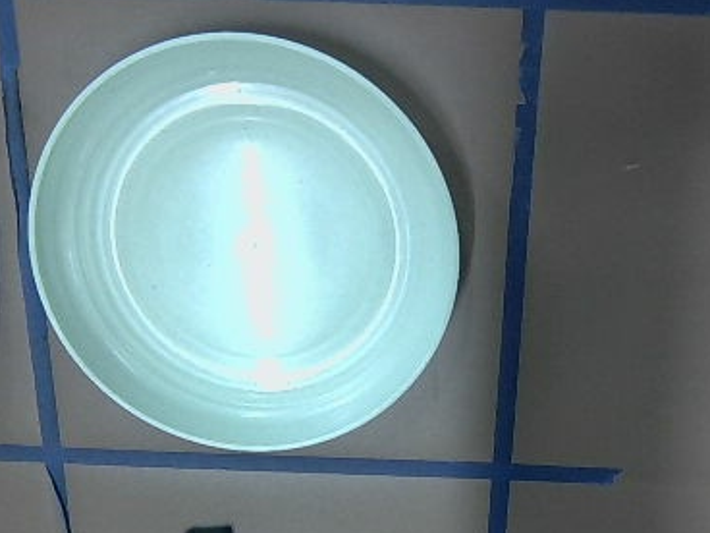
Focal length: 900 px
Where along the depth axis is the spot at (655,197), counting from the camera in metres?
0.419 meters
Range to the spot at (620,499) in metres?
0.464 meters
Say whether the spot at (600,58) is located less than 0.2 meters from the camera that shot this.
no
